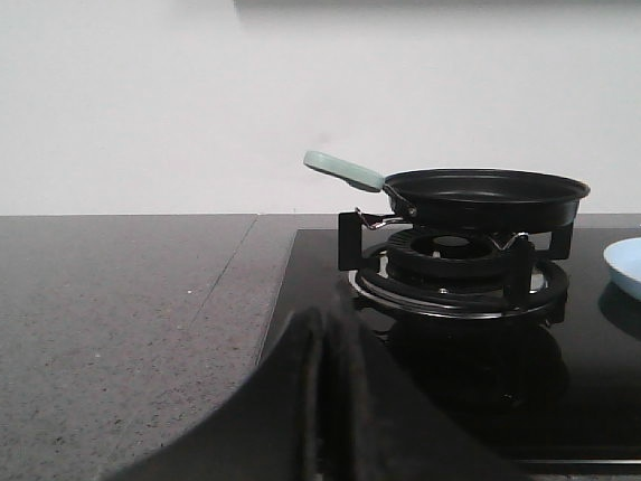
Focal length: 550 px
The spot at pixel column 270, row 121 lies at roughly 71.0 centimetres from the camera.
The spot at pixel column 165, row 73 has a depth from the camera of 69.2 centimetres.
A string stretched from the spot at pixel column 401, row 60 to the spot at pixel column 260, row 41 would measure 17.8 centimetres.
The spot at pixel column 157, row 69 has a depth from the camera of 69.1 centimetres.
